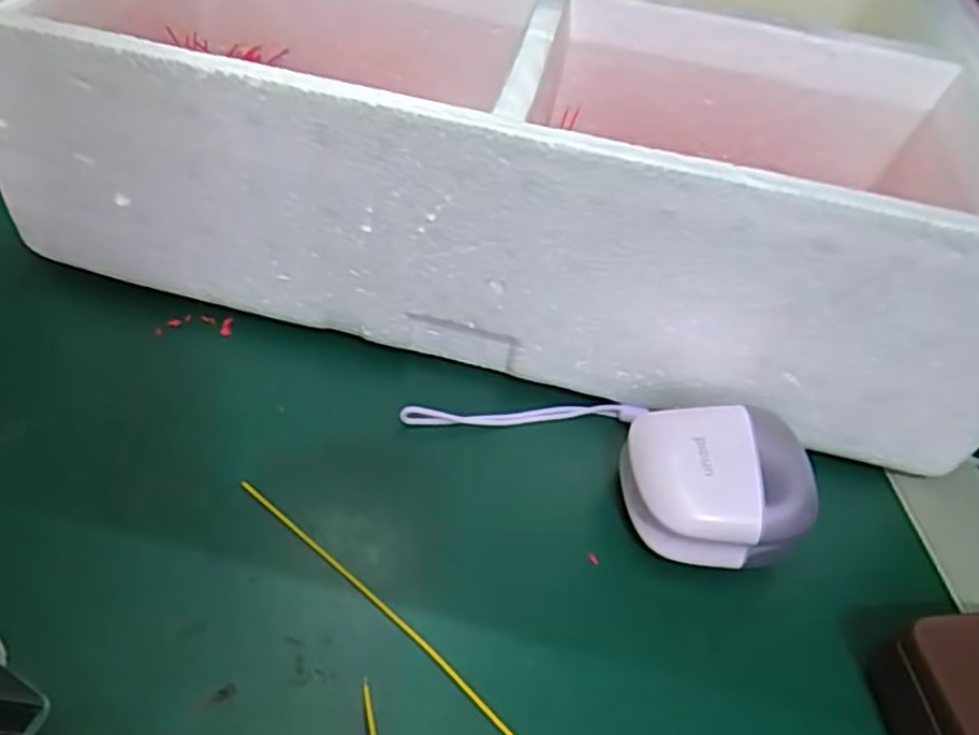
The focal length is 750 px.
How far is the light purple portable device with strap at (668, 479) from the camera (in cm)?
27.1
